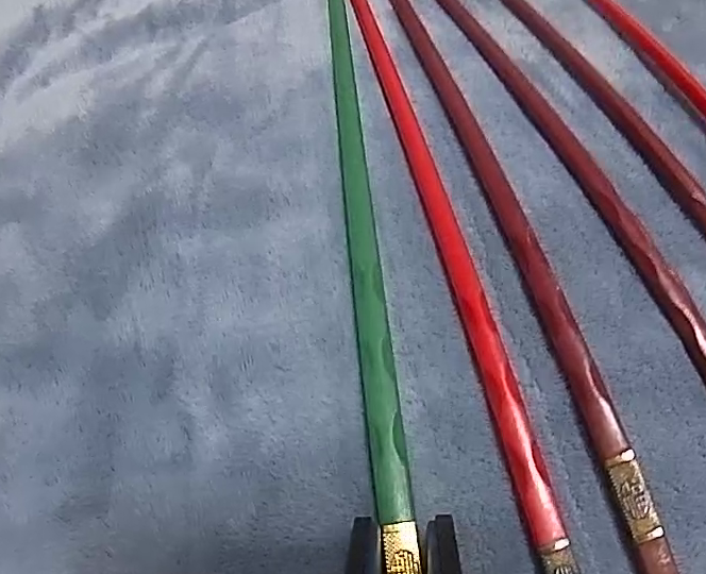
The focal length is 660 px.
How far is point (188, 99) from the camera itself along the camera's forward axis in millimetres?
188

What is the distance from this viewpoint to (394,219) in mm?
166

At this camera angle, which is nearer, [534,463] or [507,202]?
[534,463]

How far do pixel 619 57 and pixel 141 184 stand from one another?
6.10 inches

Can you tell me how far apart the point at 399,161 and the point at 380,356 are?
0.191 ft

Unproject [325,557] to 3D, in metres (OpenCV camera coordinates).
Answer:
(-0.006, 0.055, 0.126)

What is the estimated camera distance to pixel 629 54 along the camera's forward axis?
19.8cm

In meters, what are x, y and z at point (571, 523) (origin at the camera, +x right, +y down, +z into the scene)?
(0.047, 0.050, 0.128)

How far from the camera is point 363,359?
0.146m

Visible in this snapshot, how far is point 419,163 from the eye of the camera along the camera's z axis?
17.3 cm

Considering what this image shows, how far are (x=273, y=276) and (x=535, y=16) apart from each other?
12.8 centimetres

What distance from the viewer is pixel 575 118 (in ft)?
0.601

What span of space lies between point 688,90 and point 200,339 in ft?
0.549

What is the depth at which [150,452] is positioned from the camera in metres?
0.137

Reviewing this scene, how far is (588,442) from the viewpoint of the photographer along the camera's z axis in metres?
0.137

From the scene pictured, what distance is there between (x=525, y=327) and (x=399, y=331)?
3.0cm

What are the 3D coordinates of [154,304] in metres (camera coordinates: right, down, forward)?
(-0.048, 0.003, 0.154)

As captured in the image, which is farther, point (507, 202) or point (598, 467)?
point (507, 202)

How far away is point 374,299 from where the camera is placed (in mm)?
153

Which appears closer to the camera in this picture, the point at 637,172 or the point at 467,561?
the point at 467,561

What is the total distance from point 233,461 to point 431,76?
12.5cm

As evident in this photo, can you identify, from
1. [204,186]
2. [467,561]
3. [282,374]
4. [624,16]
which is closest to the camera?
[467,561]

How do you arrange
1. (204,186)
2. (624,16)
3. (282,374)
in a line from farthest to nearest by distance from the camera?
(624,16) → (204,186) → (282,374)
